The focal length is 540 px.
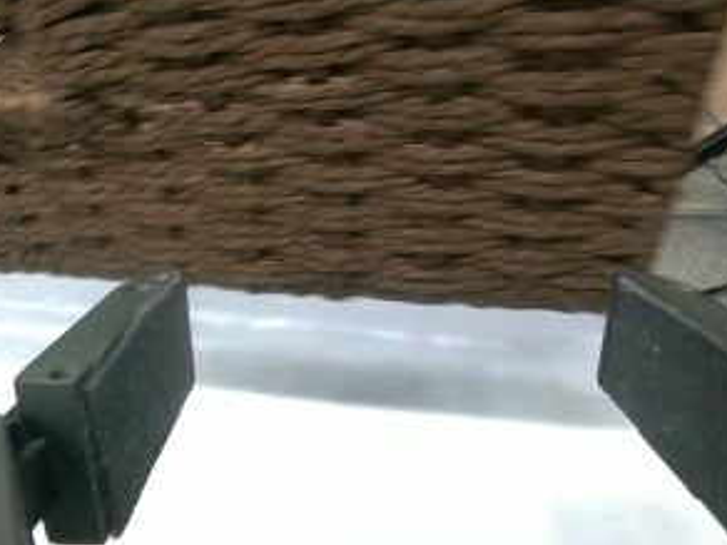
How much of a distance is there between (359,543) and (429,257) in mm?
73

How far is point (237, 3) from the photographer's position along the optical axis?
11.1cm

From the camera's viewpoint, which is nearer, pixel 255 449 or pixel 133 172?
pixel 255 449

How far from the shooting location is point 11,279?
183mm

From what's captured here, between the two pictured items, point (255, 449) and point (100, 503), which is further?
point (255, 449)

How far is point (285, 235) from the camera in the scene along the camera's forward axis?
0.15 meters

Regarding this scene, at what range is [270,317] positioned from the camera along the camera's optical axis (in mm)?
158

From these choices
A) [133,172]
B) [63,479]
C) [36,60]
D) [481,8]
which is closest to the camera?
[63,479]

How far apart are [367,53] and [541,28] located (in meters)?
0.04

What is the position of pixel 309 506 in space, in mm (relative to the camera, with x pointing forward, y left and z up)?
(114, 11, -50)

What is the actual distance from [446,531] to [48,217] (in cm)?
14.6

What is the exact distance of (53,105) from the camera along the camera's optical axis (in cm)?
13.4

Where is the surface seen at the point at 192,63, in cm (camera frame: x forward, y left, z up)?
(12.2, 3.9, 4.8)

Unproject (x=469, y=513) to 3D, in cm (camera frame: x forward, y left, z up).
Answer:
(11.0, -2.1, -4.9)

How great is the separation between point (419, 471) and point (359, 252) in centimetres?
6.0

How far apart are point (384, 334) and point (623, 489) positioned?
6.7 cm

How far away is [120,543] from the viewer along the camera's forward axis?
110 mm

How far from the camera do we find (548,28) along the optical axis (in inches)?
4.11

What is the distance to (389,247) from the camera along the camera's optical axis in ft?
0.48

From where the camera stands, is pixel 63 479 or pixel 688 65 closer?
pixel 63 479

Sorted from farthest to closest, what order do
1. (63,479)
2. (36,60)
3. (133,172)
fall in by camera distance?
(133,172)
(36,60)
(63,479)

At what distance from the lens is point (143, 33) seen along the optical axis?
0.389 feet

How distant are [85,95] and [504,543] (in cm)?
13.9
